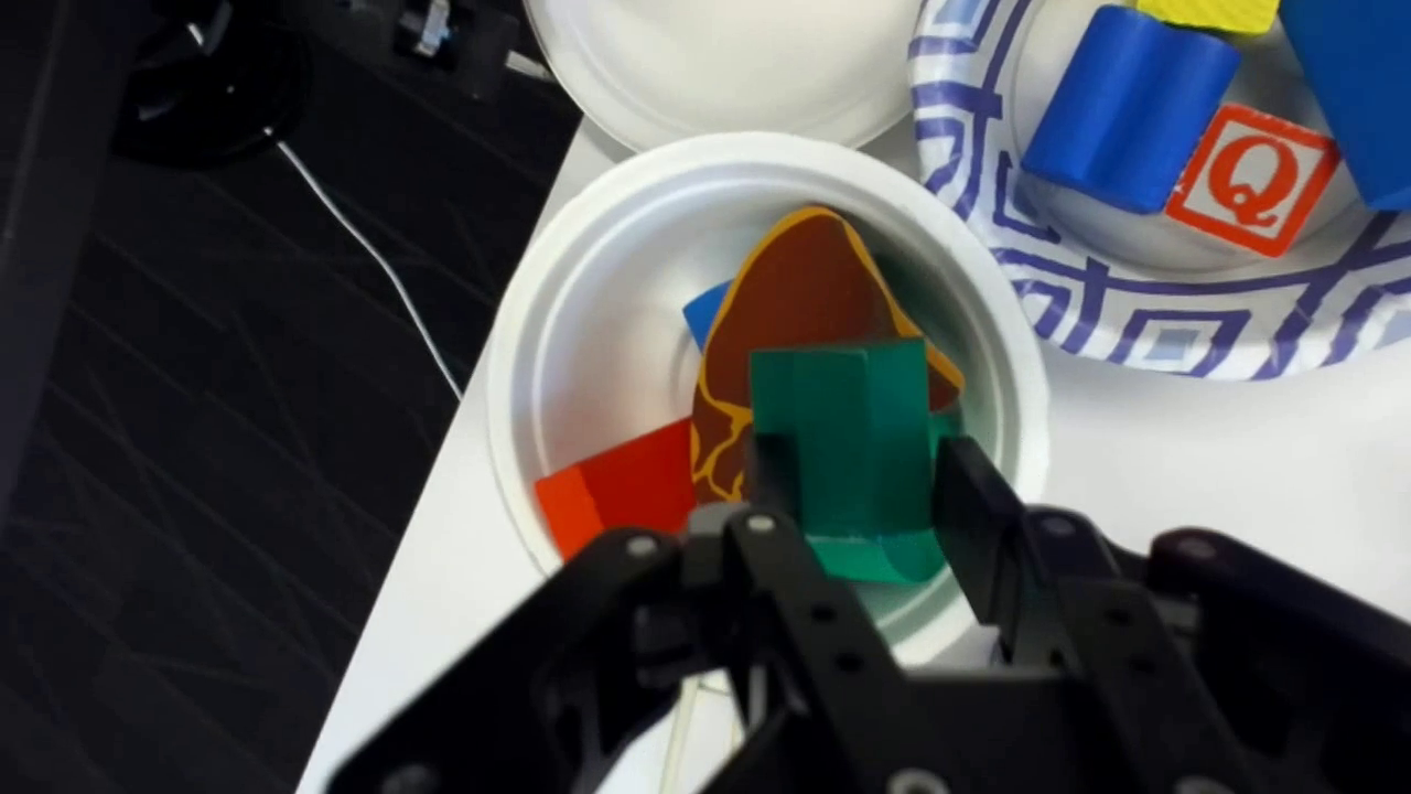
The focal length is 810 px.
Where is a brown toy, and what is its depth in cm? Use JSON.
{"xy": [800, 292], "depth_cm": 21.1}
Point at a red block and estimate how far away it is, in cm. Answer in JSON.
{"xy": [639, 486], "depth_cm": 22.8}
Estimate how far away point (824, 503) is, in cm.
17.1
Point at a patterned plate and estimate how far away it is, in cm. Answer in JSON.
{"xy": [1169, 313], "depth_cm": 21.0}
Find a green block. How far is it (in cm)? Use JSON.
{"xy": [844, 403], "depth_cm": 16.8}
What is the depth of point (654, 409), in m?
0.279
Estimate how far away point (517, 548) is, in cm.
33.5
